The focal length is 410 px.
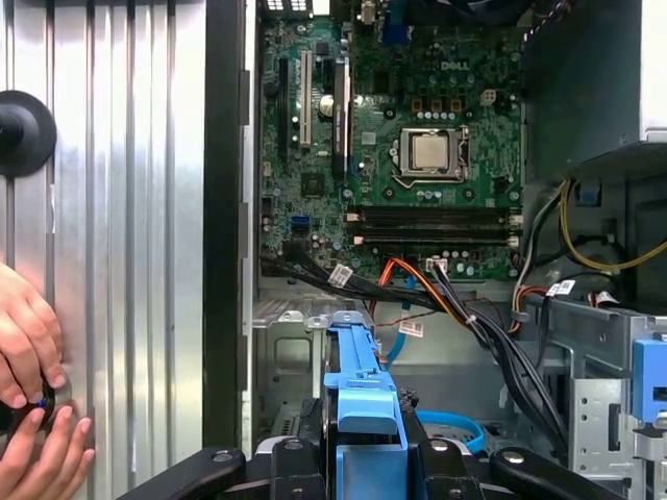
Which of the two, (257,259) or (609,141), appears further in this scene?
(257,259)

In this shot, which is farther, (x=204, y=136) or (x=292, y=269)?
(x=292, y=269)

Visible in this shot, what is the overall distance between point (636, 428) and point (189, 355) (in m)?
0.360

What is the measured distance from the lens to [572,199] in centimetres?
39.6

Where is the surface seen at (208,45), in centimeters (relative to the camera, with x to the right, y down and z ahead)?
(-6.9, -11.8, 22.9)

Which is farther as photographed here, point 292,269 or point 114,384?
point 114,384

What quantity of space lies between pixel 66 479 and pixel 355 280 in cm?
33.7

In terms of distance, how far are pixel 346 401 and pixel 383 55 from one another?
0.354 meters

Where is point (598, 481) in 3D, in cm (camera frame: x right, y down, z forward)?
(16.2, 13.7, 24.8)

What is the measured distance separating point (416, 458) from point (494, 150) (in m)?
0.339

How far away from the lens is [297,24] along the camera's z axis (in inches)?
15.17

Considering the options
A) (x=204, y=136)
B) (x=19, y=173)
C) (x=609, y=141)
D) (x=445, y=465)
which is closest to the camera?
(x=445, y=465)

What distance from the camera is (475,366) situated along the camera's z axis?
1.329 feet

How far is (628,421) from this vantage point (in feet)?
0.798

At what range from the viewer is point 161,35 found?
40.2 cm

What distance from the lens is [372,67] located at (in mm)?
386

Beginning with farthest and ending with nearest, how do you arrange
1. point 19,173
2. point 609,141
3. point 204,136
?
point 19,173 → point 609,141 → point 204,136

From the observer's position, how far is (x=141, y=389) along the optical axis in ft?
1.330

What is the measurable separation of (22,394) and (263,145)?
30.6 centimetres

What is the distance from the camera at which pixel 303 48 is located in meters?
0.385

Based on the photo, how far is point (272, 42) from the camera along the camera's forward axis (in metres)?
0.384

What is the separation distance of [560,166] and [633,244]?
0.128 meters

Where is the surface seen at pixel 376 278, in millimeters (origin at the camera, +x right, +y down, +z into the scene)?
(41, 21, 380)
